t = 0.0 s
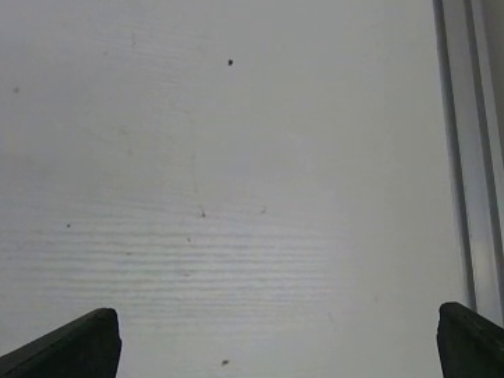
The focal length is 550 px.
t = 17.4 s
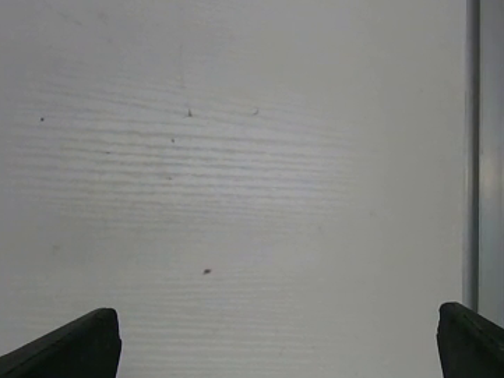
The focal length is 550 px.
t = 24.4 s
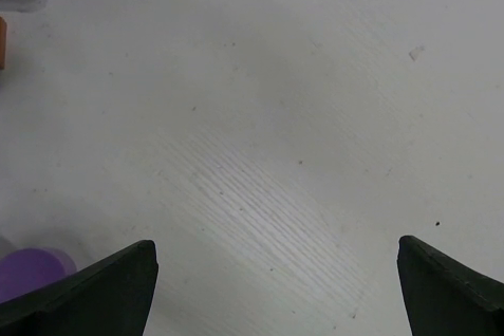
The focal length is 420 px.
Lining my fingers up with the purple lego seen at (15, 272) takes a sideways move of 14.8 centimeters to the left.
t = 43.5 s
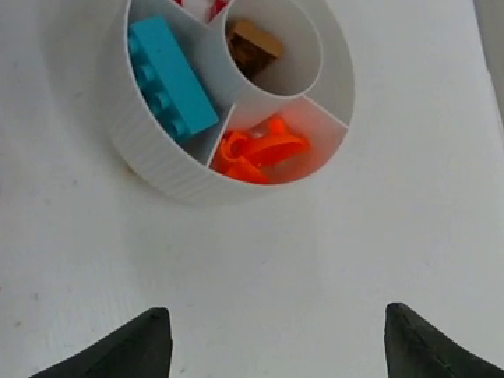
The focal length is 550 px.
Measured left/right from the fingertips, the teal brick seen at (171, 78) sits 6.0 centimeters to the left.
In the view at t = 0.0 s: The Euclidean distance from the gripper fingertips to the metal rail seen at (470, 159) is 31.0 centimeters.
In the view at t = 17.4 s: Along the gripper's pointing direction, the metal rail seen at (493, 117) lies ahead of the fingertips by 23.1 centimeters.
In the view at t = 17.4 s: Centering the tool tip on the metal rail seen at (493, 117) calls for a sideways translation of 14.2 centimeters to the right.
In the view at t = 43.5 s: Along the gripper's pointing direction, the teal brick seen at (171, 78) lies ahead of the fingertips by 17.3 centimeters.
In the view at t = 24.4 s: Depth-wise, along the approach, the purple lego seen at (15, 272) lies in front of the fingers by 3.4 centimeters.
